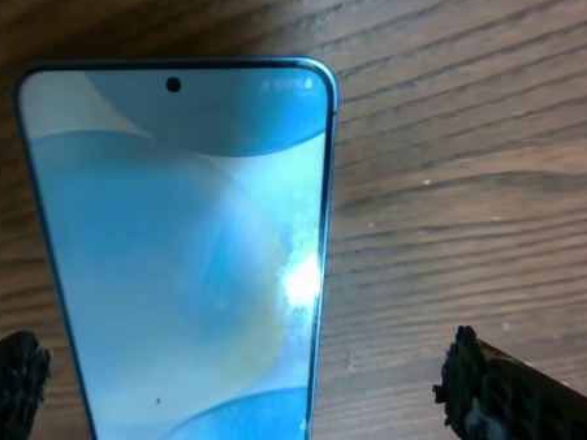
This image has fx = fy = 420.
in-plane offset from the gripper axis to the phone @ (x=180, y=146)	Left: 2 centimetres, up: 4 centimetres
sensor-to-phone distance	10 centimetres
